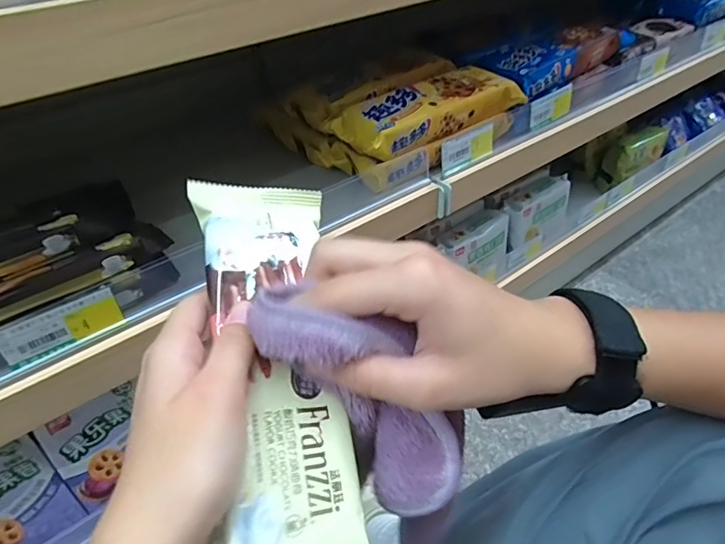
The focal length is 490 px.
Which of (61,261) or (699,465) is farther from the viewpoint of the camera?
(61,261)

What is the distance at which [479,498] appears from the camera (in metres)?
0.430

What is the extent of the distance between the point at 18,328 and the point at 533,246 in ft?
2.221

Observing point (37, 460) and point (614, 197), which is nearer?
point (37, 460)

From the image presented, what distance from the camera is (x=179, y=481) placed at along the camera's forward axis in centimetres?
18.3

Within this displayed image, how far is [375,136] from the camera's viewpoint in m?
0.466

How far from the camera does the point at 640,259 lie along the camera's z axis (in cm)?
104.7

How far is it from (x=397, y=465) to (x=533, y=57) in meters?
0.545

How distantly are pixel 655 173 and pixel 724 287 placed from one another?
271 mm

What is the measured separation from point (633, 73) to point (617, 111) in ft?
0.409

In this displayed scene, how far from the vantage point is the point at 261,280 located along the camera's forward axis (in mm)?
258

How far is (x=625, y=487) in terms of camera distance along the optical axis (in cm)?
29.1

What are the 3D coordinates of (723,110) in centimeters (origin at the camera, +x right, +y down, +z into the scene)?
(82.8, -37.0, 113.0)

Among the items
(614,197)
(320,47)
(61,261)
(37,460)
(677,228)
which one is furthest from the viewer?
(677,228)

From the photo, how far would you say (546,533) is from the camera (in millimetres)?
328

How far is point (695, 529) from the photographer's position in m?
0.245

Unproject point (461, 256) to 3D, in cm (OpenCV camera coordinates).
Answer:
(13.9, -2.2, 68.7)

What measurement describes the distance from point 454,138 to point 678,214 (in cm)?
90.2

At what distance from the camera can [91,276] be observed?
37.4 centimetres

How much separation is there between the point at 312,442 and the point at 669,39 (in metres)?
0.829

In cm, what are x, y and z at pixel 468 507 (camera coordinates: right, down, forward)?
(9.5, 21.0, 43.4)

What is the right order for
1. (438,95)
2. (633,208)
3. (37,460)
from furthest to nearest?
(633,208) → (438,95) → (37,460)

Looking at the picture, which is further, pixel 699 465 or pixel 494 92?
pixel 494 92
